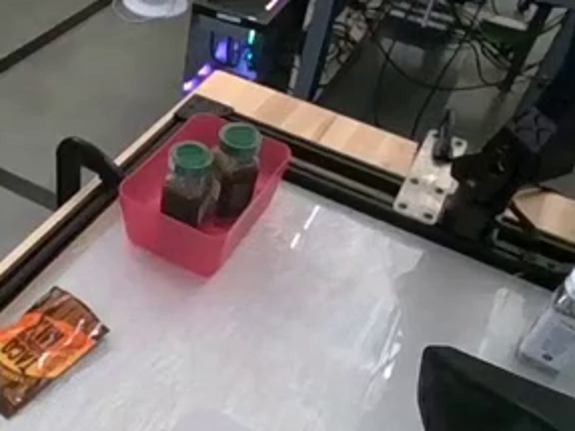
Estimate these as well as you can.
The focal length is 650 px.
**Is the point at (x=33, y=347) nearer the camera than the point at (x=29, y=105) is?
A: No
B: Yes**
B

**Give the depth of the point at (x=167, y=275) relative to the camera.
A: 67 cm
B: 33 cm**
A

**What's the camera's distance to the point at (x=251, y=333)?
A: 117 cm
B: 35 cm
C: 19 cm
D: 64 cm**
D

